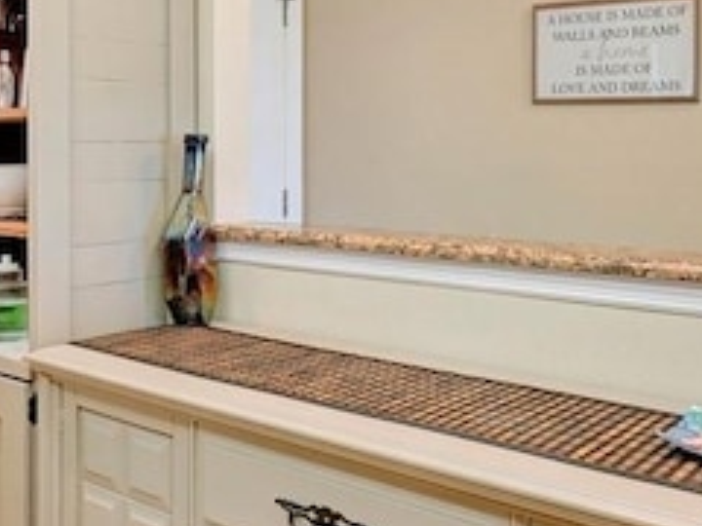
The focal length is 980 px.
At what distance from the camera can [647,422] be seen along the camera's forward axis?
5.18 ft

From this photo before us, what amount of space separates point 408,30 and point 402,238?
1.58 m

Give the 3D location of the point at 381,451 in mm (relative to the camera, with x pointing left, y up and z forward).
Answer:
(-41, -274, 1425)

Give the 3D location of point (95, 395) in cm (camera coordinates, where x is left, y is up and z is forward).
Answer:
(52, -27, 192)

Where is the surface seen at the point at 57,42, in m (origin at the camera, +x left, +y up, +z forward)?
(0.64, 0.48, 2.08)

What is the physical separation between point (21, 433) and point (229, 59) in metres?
1.03

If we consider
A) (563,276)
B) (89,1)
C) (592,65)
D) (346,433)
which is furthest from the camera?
(592,65)

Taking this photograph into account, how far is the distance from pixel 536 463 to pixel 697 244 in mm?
1725

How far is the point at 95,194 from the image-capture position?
222cm

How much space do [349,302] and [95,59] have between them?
80cm

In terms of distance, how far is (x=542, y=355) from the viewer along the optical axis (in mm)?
1815

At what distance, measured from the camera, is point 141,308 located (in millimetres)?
2350

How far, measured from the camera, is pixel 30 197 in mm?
2102

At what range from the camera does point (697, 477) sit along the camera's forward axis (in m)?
1.31

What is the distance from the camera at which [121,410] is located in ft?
6.13

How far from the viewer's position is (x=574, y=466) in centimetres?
134

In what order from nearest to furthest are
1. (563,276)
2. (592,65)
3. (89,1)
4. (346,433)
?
1. (346,433)
2. (563,276)
3. (89,1)
4. (592,65)

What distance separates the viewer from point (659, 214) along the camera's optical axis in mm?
2939

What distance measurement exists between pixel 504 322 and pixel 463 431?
419 millimetres

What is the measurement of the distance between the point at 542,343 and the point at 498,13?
1.70m

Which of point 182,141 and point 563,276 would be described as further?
point 182,141

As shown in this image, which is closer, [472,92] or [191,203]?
[191,203]

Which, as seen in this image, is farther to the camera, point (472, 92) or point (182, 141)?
point (472, 92)
